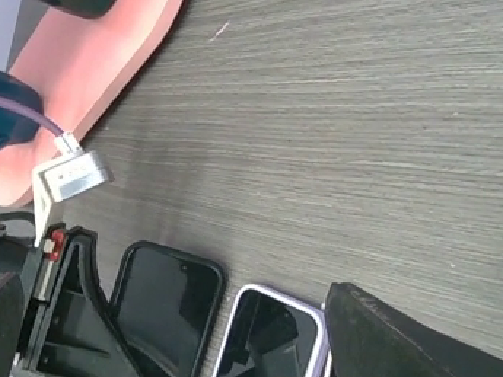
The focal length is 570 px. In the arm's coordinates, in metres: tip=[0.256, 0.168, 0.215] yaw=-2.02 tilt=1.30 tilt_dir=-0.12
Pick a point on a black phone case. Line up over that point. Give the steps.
Black phone case: pixel (184, 256)
Going straight down, the gripper lands at: (483, 335)
Offset right in the picture ≈ -0.206 m
Offset up in the picture ≈ 0.070 m
Picture right, in the arm's axes = (cos(yaw), sin(yaw)) = (cos(-2.02), sin(-2.02)) = (-0.434, -0.901)
Picture up, in the arm's axes = (-sin(yaw), cos(yaw)) = (0.901, -0.434)
Move = offset right × picture right + offset up × picture up = -0.206 × (-0.434, -0.901) + 0.070 × (0.901, -0.434) = (0.152, 0.155) m
New position = tip + move = (0.256, 0.168) + (0.152, 0.155) = (0.408, 0.323) m
Distance to move = √(0.152² + 0.155²) = 0.217 m
Lined up before the move (within 0.02 m)? 0.217 ≥ 0.02, so no
